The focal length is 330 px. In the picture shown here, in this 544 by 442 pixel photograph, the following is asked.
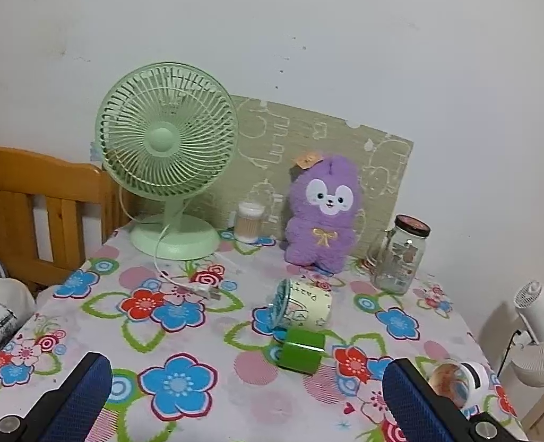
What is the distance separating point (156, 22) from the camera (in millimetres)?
555

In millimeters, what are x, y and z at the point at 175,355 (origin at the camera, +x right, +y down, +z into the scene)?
(-112, 156, 346)

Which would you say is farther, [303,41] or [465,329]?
[303,41]

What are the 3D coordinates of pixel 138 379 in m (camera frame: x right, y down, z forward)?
(-0.142, 0.168, 0.299)

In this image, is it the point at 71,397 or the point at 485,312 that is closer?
the point at 71,397

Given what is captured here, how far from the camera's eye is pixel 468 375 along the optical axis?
30.8cm

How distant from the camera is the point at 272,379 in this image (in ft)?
1.131

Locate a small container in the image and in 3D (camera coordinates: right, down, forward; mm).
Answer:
(250, 221), at (-42, 1, 656)

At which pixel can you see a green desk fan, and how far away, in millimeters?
(167,156), 443 millimeters

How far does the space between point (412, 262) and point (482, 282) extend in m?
0.373

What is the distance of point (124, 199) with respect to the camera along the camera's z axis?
0.646m

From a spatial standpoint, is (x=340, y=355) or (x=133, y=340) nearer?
(x=133, y=340)

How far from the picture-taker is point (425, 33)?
55.5cm

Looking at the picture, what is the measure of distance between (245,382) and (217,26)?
24.53 inches

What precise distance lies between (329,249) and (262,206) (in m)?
0.167

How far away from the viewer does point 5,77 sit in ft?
1.849

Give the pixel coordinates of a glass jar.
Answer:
[399, 254]

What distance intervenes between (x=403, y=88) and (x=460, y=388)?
56.1 cm

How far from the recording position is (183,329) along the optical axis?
1.280 feet

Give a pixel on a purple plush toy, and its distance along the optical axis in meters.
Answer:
(322,213), 0.598 meters

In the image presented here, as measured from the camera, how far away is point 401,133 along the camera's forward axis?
2.093 feet
